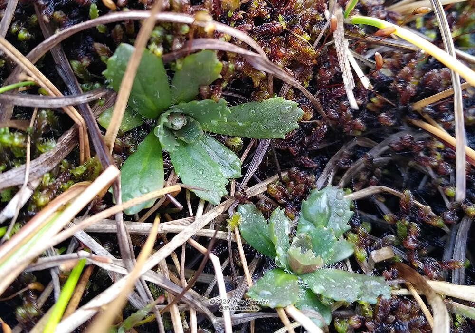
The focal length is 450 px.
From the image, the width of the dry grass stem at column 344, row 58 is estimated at 0.002 m.
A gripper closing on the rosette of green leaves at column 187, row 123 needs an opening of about 0.031 m.
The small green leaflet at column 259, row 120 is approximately 0.007 m in width.
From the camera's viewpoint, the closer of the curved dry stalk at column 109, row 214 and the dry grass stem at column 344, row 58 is the curved dry stalk.
